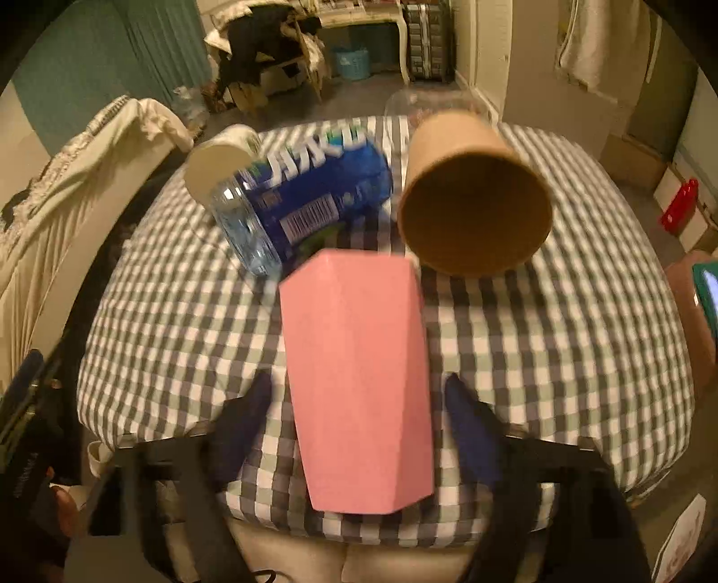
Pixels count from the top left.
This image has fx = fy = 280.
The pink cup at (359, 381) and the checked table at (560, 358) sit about 0.128 metres from each other.
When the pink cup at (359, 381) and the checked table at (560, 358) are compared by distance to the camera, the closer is the pink cup.
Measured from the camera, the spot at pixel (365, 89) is 1.627 metres away.
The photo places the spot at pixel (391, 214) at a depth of 0.199 metres.
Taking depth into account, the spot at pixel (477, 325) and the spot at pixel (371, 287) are 0.083 metres apart.
